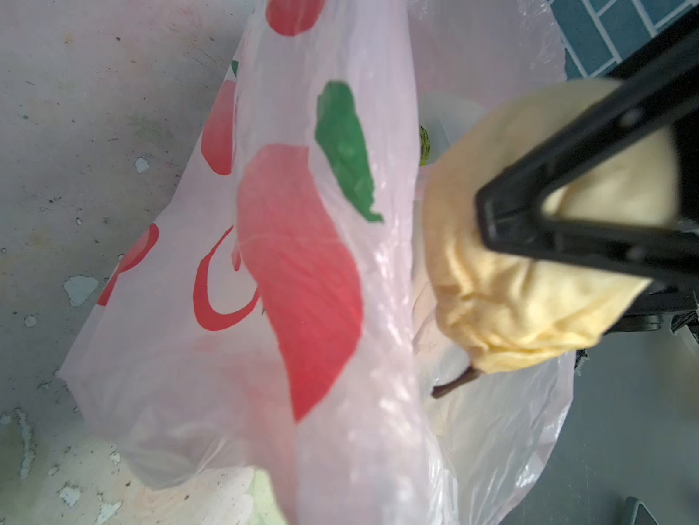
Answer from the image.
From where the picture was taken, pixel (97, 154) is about 248 mm away.
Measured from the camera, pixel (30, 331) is 208 mm away.
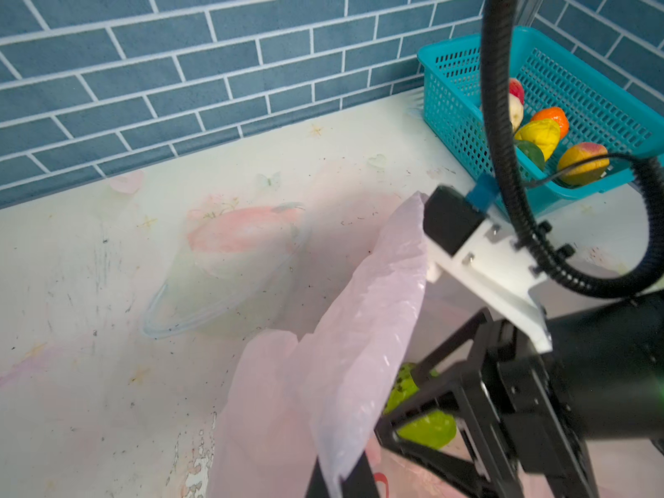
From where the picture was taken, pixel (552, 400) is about 118 mm away.
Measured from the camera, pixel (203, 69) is 459 mm away.
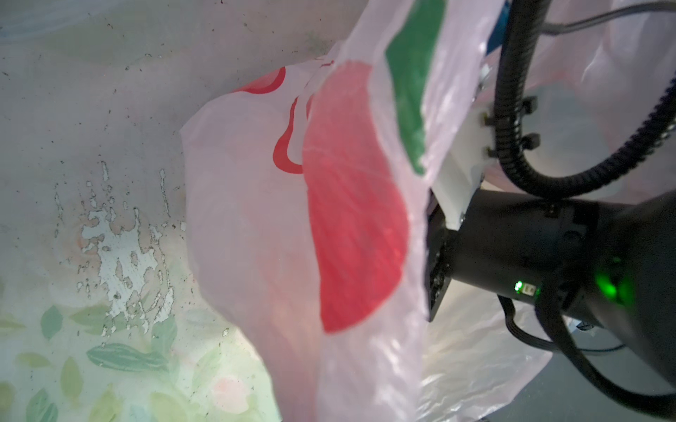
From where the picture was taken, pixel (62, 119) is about 205 mm away.
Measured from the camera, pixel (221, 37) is 232 mm away.
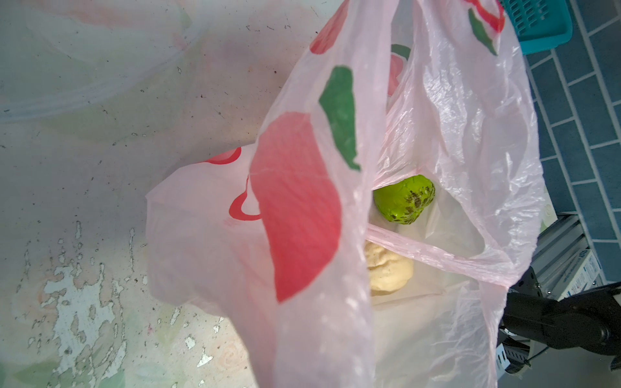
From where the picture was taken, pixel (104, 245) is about 224 mm away.
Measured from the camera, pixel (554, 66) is 446 mm away.
